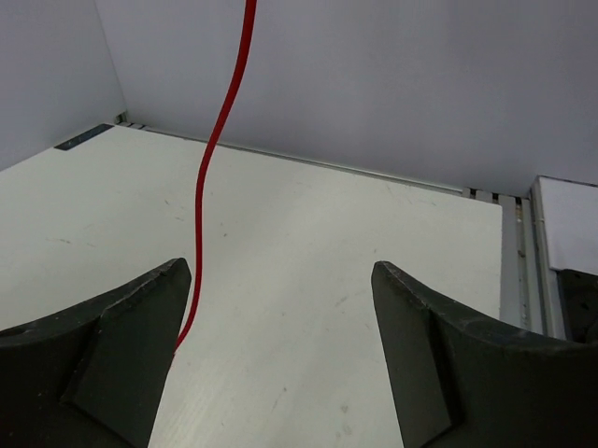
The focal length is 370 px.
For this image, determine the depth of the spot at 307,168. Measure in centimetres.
55
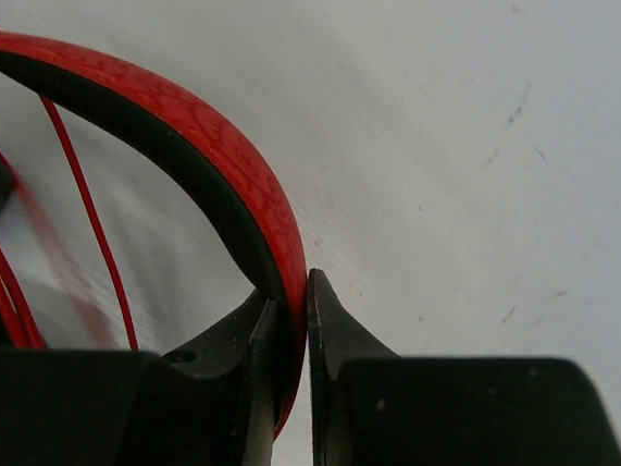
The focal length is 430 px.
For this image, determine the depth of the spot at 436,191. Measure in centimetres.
27
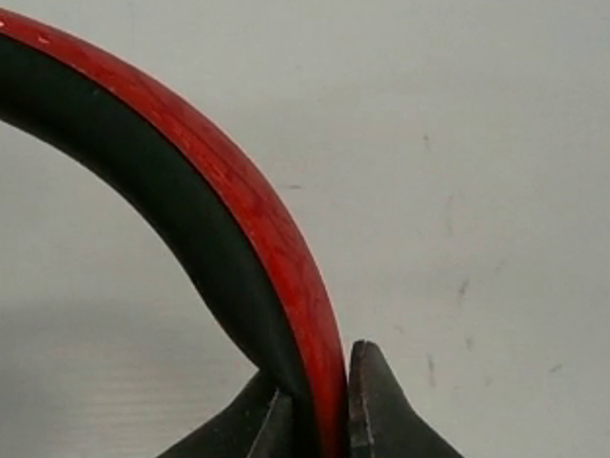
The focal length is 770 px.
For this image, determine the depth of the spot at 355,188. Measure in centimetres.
38
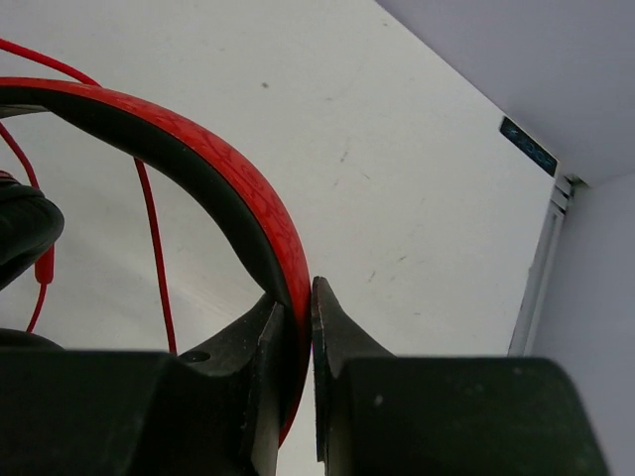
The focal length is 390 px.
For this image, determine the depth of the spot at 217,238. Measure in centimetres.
35
